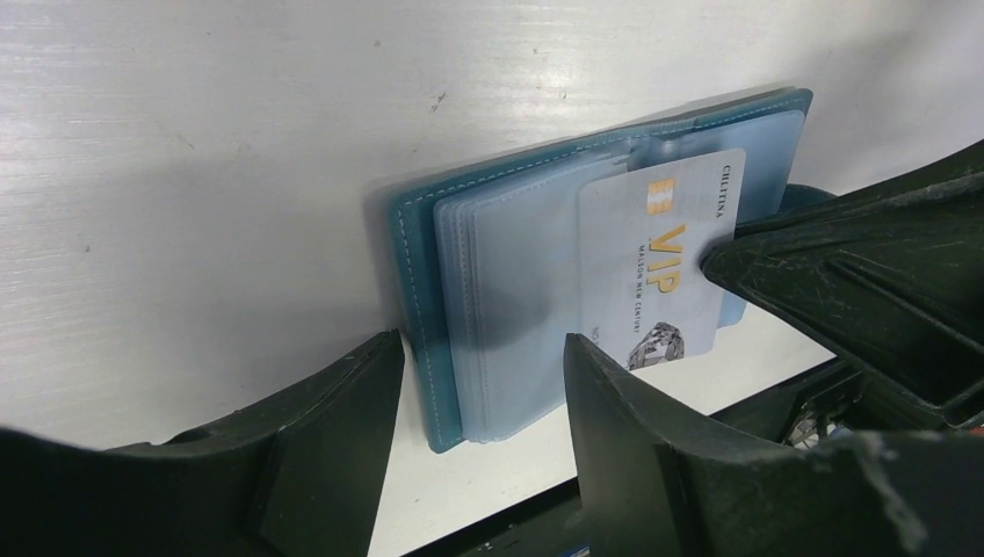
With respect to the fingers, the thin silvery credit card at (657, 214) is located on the right.
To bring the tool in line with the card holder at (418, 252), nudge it left.
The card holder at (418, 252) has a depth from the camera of thirteen centimetres.
